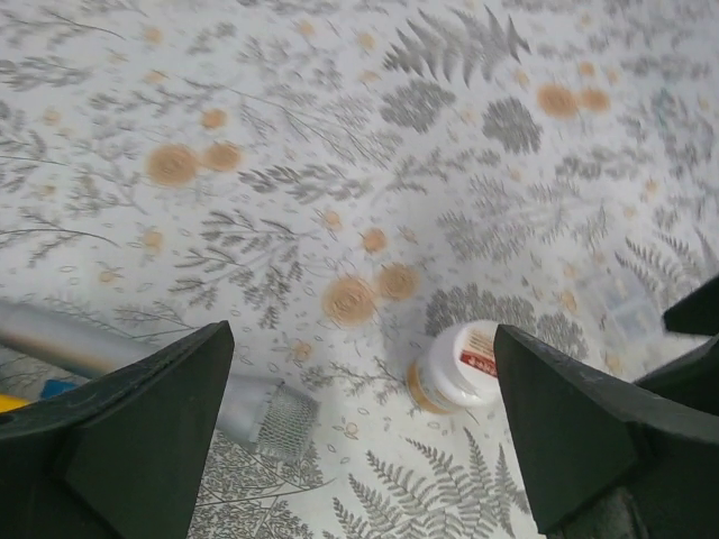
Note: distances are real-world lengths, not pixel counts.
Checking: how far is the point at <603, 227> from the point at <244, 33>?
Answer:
~0.372 m
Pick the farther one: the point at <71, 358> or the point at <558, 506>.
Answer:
The point at <71, 358>
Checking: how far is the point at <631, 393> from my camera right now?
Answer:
~0.090 m
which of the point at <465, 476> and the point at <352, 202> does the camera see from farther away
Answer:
The point at <352, 202>
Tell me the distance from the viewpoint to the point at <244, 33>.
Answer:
~0.452 m
